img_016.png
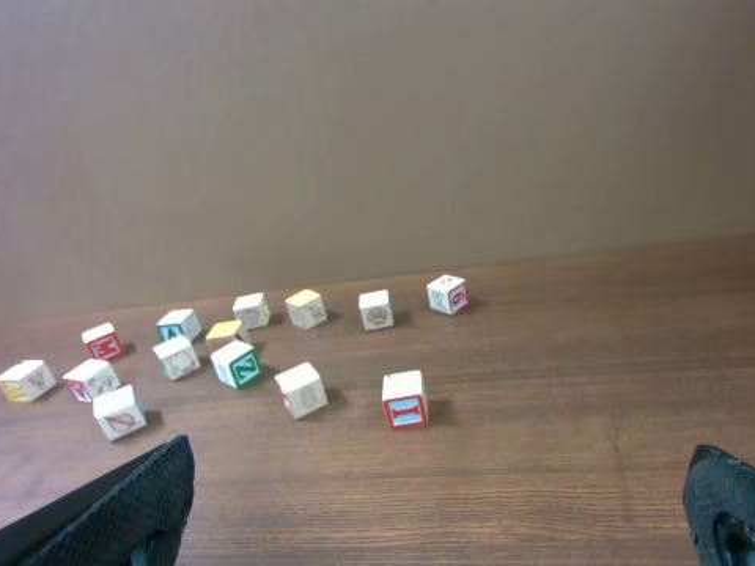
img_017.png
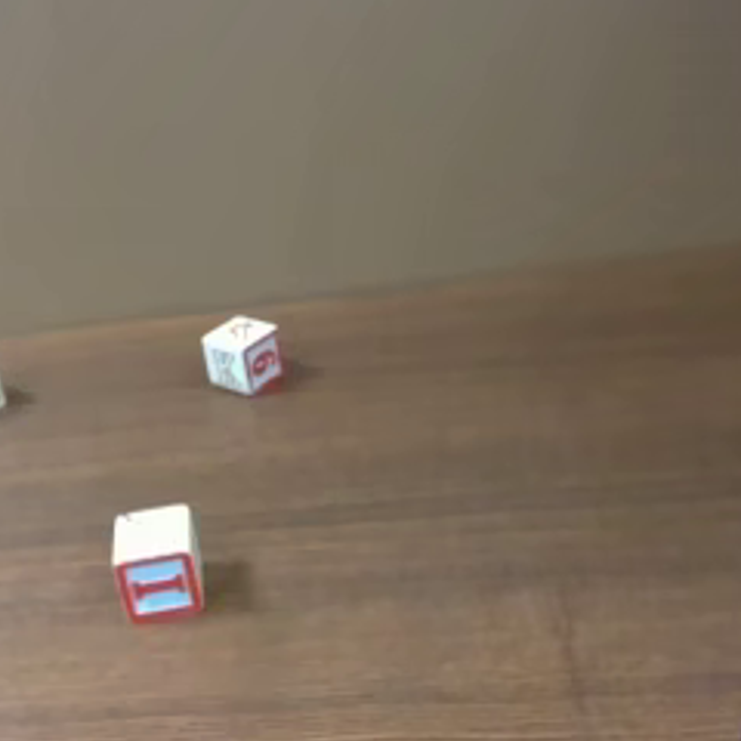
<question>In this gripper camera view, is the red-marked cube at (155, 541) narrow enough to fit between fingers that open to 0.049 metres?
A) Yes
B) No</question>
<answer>A</answer>
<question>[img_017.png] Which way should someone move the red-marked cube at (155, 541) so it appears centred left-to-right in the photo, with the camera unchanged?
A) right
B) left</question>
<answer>A</answer>
